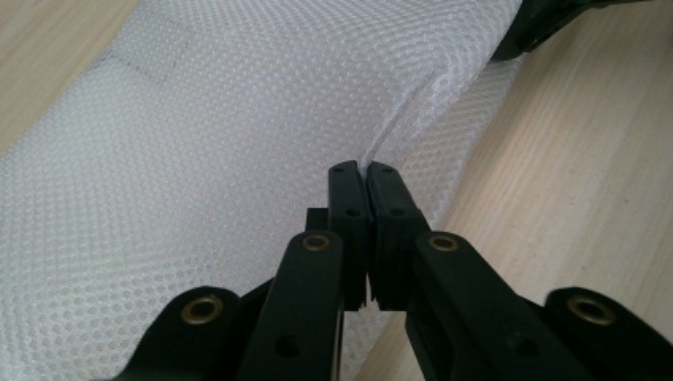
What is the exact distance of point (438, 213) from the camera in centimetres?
14.3

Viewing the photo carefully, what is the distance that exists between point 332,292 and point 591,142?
15.2cm

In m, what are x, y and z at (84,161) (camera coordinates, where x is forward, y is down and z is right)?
(0.171, -0.015, -0.126)

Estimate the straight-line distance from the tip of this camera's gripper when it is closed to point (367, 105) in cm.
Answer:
4.7

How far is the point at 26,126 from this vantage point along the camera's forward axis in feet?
0.609

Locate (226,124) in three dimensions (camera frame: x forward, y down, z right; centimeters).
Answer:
(16.6, -3.2, -5.3)

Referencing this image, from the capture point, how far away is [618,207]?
144 mm

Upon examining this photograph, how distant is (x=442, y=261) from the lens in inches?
2.69

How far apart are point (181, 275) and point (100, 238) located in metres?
0.046

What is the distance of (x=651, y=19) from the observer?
0.548 ft

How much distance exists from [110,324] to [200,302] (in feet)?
0.324

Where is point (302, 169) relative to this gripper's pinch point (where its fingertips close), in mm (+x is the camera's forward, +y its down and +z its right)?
(37, -11, -25)

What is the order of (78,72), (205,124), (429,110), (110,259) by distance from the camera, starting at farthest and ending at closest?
(78,72) → (205,124) → (110,259) → (429,110)

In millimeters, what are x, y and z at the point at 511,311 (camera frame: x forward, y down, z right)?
(55, 20, 28)

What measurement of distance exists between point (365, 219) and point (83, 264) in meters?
0.135

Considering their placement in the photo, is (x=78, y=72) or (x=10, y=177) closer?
(x=10, y=177)

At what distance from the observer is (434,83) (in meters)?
0.128

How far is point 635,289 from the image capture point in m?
0.134

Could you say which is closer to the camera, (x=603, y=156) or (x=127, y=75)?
(x=603, y=156)

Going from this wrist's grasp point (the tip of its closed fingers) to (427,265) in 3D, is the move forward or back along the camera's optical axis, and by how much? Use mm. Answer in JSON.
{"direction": "back", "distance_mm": 44}

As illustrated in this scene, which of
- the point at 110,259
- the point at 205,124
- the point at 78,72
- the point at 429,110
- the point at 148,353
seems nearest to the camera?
the point at 148,353

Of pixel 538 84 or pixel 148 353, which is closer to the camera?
pixel 148 353

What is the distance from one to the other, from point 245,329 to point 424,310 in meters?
0.038

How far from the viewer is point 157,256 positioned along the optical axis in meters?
0.146

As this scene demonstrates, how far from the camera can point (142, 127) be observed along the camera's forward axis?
0.572 ft

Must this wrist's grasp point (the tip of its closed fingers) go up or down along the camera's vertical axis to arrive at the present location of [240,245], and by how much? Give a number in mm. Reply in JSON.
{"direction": "down", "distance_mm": 21}

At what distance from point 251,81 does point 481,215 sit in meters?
0.123
